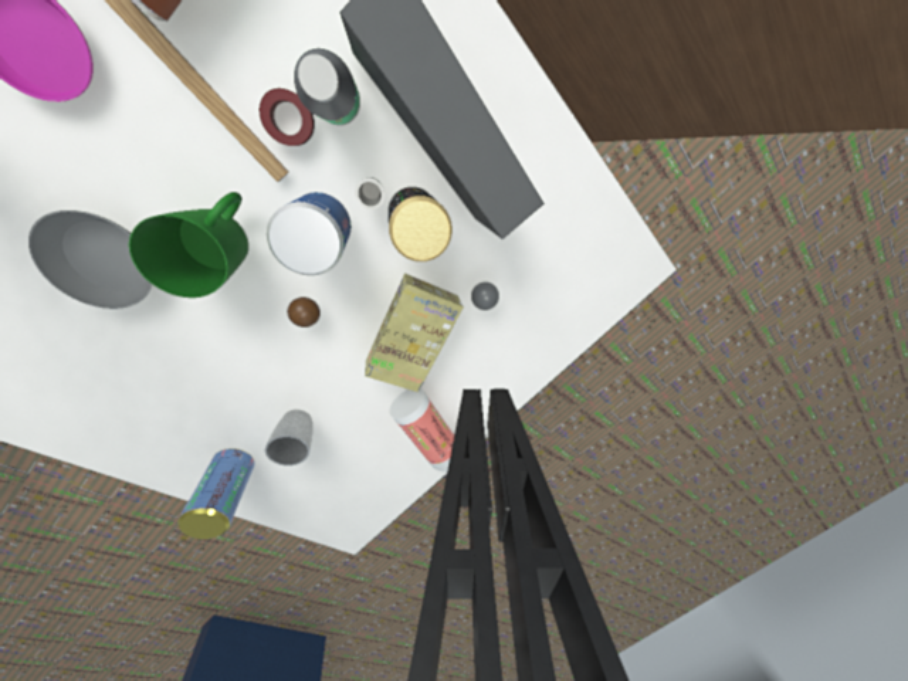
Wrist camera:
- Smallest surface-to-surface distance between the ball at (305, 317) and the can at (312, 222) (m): 0.063 metres
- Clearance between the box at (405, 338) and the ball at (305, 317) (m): 0.086 metres
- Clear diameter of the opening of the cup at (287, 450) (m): 0.057 metres
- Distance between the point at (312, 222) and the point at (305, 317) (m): 0.155 metres
